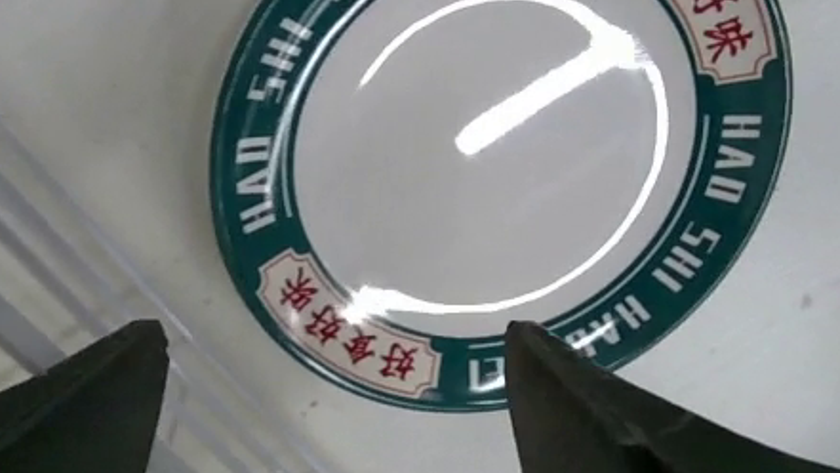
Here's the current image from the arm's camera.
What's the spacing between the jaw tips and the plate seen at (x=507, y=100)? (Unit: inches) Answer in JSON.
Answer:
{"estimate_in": 4.5}
